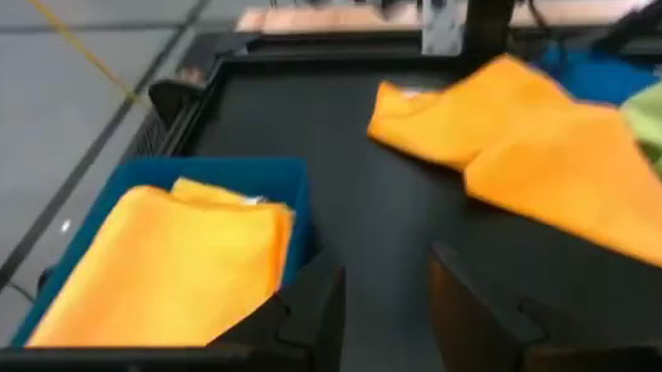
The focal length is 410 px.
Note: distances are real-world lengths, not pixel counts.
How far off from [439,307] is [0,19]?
401.0 centimetres

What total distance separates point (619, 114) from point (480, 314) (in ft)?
1.22

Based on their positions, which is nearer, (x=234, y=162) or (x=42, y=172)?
(x=234, y=162)

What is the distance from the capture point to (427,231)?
37.2 cm

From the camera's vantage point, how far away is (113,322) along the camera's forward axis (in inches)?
11.98

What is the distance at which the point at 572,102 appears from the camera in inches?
15.83

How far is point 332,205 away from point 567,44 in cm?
36.8

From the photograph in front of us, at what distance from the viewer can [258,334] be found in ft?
0.20

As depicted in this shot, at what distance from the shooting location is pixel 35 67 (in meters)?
2.53

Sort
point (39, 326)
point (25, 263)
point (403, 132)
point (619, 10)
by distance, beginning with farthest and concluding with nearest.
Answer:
1. point (25, 263)
2. point (619, 10)
3. point (403, 132)
4. point (39, 326)

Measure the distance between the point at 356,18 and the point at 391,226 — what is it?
0.39 meters

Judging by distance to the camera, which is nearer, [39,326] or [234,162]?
[39,326]

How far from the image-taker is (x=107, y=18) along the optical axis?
283.7 cm

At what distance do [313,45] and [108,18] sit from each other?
2.84 m

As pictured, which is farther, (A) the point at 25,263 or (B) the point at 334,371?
(A) the point at 25,263

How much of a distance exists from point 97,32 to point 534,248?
10.217 feet

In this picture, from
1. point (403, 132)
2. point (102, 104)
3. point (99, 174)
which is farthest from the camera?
point (102, 104)

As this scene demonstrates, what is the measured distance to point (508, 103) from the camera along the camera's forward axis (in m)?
0.42

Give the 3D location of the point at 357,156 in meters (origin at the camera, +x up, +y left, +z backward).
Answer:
(0.032, -0.030, -0.448)

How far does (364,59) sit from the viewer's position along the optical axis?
0.55 m

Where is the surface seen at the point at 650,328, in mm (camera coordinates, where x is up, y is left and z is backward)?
(-107, -239, -288)

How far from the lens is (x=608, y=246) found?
33.5cm

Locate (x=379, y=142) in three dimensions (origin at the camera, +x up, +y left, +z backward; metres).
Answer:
(0.049, -0.056, -0.457)
